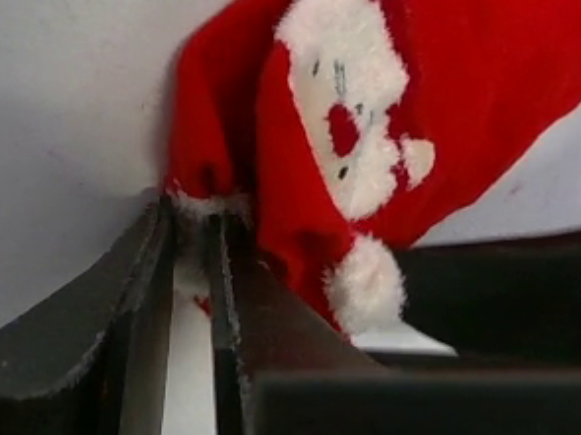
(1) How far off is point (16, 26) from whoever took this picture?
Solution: ~12.0 cm
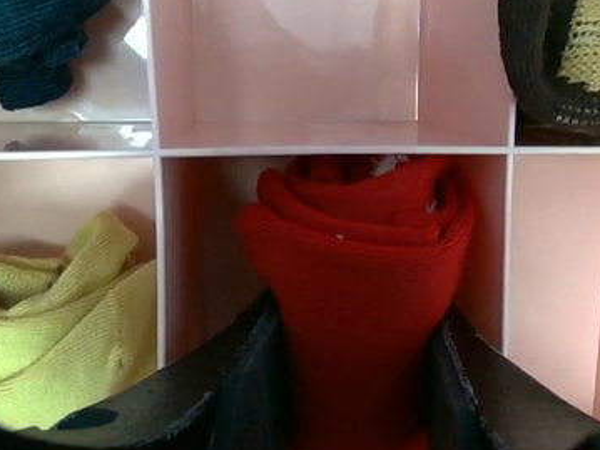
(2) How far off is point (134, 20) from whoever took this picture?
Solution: ~16.4 cm
